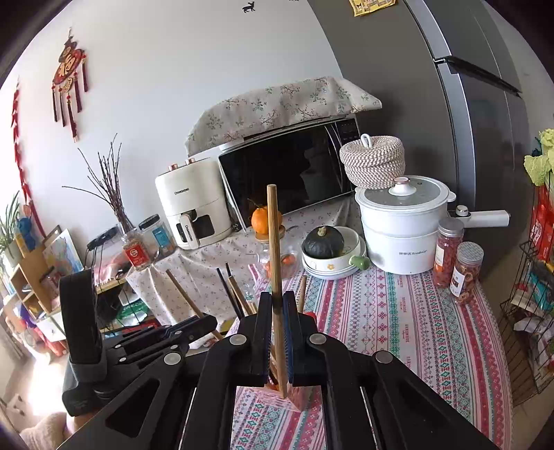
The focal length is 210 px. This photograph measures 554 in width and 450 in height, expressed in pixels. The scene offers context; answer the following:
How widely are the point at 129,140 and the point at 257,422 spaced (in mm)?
1102

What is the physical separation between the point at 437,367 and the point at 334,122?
0.668m

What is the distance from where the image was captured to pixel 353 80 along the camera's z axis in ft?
2.217

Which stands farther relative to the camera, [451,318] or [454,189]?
[454,189]

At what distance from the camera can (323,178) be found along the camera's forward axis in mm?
649

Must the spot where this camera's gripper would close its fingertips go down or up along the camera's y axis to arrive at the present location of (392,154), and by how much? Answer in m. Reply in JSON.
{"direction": "up", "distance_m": 0.230}

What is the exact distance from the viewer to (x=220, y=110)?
486 millimetres

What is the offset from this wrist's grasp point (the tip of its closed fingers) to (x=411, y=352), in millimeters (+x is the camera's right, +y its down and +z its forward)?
(230, 152, 153)

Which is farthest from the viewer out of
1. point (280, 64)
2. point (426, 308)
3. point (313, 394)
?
point (280, 64)

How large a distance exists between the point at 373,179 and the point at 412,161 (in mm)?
330

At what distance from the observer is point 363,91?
483 millimetres

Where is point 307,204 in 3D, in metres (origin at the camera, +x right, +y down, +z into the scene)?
(0.094, -0.124, 0.672)

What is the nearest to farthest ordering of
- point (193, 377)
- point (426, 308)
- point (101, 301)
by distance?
point (193, 377)
point (426, 308)
point (101, 301)

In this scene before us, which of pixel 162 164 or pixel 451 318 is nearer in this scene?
pixel 451 318

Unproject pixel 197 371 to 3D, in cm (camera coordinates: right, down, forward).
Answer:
(-3.0, 4.8, 6.5)

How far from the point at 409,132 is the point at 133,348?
0.856m

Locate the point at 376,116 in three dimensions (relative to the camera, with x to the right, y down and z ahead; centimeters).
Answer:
(37.4, -48.4, 64.3)

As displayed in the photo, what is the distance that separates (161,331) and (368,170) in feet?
1.584

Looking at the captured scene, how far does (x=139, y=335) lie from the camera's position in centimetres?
18.1

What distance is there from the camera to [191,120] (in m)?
0.746

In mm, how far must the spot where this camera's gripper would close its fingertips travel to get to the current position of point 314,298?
375

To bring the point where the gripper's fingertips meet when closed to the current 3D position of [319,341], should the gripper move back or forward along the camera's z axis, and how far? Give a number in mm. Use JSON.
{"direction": "back", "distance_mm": 52}

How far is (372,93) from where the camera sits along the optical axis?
618 millimetres

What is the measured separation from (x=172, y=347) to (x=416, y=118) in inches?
31.23

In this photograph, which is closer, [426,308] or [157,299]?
[426,308]

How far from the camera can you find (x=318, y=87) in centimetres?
49.5

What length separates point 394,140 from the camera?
0.410 meters
